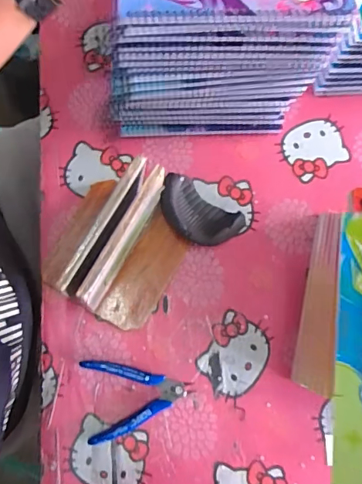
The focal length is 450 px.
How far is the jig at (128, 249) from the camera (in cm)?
47.4
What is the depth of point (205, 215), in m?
0.511
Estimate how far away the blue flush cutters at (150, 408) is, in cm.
49.1
